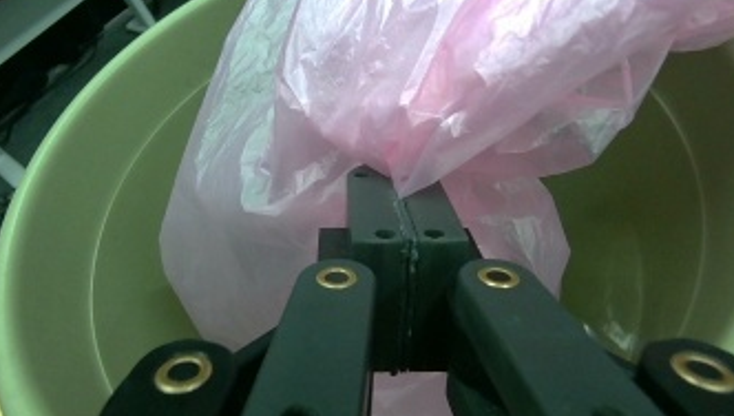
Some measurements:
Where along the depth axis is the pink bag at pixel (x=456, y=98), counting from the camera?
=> Approximately 10.3 centimetres.
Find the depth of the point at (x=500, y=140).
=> I'd say 11.3 centimetres.
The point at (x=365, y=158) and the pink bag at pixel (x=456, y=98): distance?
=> Just about 2.5 centimetres.
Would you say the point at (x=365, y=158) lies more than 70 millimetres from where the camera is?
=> yes
